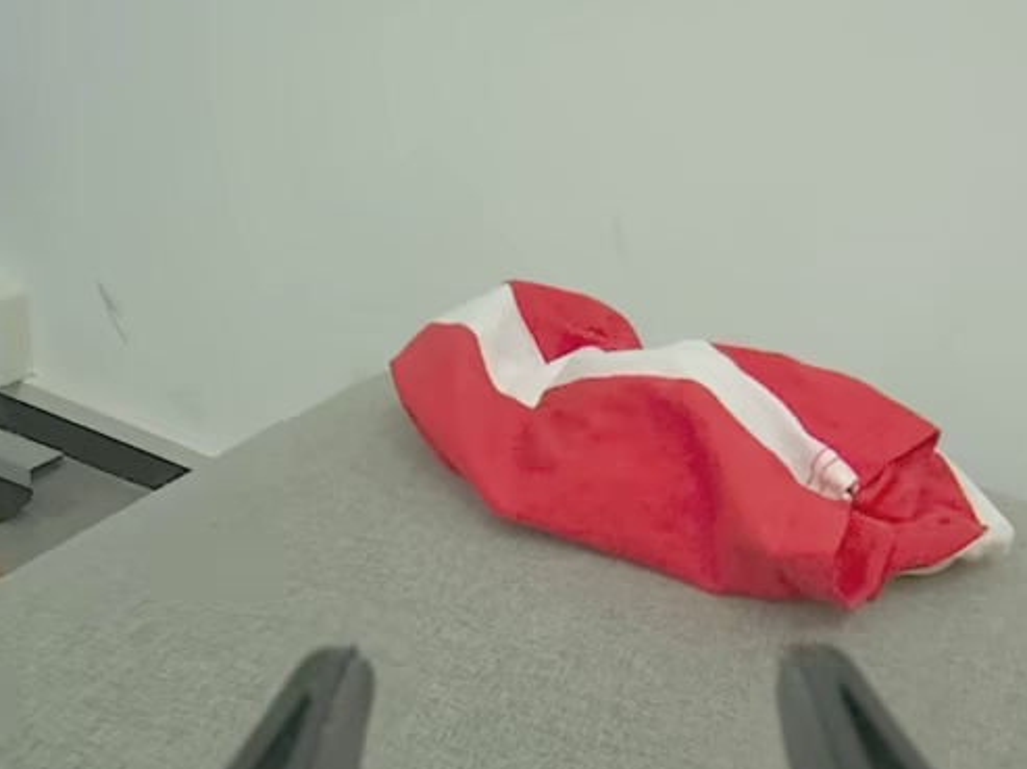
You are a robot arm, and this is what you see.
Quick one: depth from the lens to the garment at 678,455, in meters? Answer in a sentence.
In this image, the depth of the garment at 678,455 is roughly 0.348 meters.
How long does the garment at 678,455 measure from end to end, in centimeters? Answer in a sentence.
A ruler laid along the garment at 678,455 would read about 24.7 centimeters.
